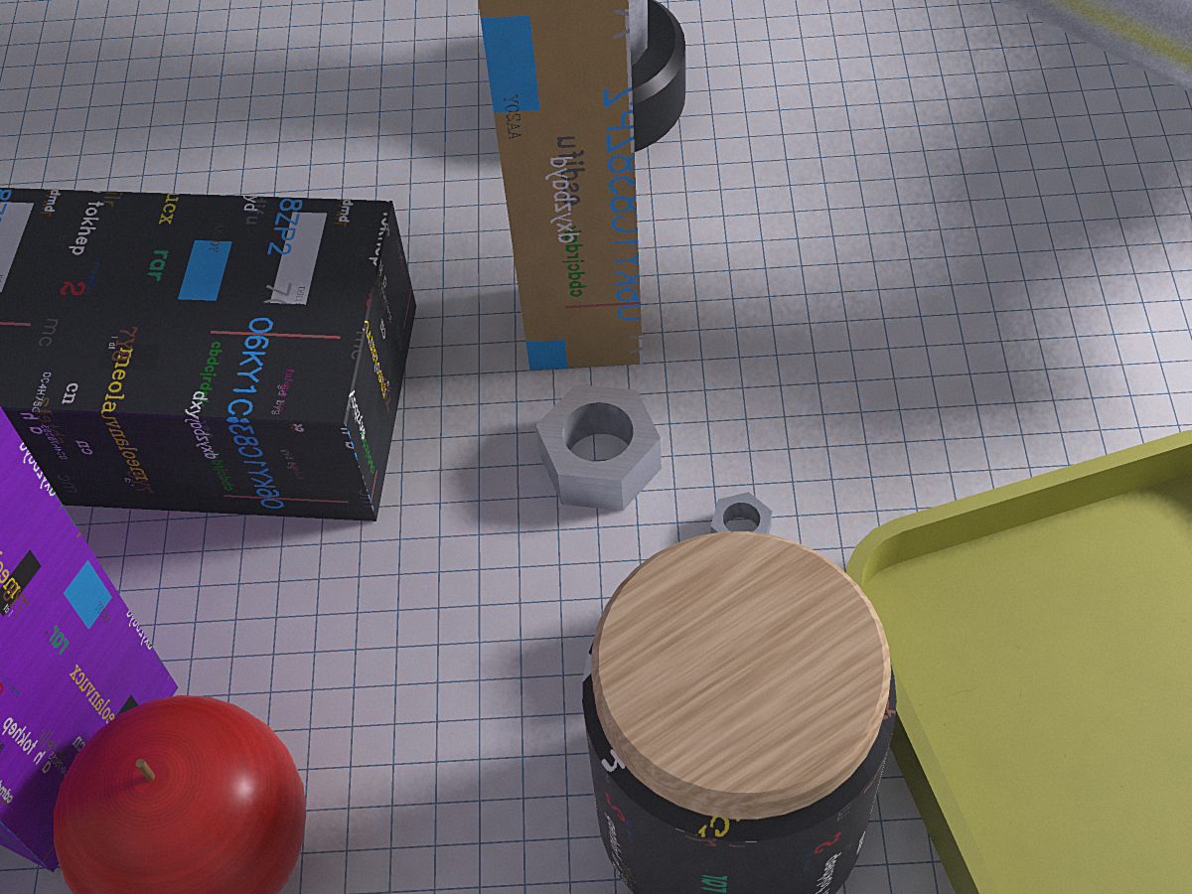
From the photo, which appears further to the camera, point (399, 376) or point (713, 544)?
point (399, 376)

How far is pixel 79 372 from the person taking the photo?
1.764 ft

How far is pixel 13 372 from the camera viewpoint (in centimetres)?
53.9

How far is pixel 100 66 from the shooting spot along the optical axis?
0.708m

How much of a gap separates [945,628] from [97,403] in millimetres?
291

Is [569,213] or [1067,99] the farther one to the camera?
[1067,99]

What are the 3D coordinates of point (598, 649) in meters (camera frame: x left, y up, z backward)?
(-0.001, -0.053, -0.420)

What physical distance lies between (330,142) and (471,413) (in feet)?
0.507

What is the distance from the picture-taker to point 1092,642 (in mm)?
531

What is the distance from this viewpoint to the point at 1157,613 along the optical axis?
1.758ft

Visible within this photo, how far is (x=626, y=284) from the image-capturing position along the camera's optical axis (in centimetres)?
56.5

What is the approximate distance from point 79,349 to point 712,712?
264 millimetres

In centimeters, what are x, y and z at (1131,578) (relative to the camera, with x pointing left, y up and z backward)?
(-18.1, -4.4, -54.3)

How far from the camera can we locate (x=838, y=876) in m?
0.472

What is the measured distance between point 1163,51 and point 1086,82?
0.596 feet

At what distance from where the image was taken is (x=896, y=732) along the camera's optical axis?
50.5 centimetres

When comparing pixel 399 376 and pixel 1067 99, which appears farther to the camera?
pixel 1067 99
